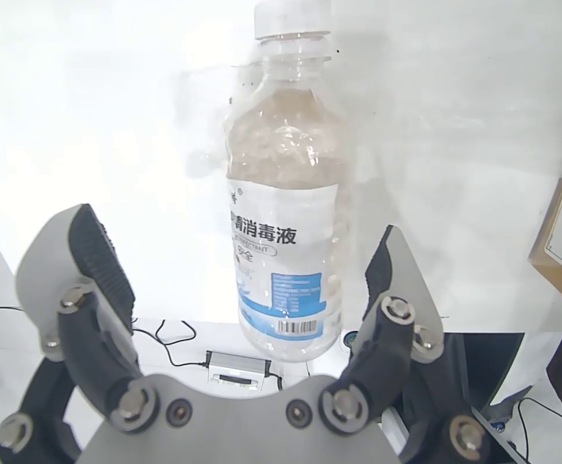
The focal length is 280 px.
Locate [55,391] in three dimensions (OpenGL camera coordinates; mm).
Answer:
(-58, -42, -65)

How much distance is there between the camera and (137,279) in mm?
222

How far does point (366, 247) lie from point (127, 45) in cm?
19.4

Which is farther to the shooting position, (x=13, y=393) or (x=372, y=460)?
(x=13, y=393)

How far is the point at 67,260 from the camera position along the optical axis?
3.14 inches

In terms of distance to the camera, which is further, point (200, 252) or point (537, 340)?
point (537, 340)

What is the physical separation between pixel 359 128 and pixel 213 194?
0.320 feet

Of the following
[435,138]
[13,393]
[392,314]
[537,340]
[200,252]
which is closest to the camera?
[392,314]

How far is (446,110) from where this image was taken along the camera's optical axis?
0.157 metres

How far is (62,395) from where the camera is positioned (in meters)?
0.066

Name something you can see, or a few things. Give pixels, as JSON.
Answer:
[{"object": "clear bottle", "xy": [287, 185]}]

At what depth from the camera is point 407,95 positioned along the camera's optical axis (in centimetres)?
15.3

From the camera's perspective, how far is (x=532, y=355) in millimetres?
724

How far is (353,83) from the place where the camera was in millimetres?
149

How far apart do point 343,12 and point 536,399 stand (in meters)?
1.130

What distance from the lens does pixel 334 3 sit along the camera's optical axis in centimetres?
12.8

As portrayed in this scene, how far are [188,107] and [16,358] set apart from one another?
1.903 metres

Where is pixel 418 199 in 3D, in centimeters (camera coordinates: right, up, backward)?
(8.6, 2.1, -18.7)
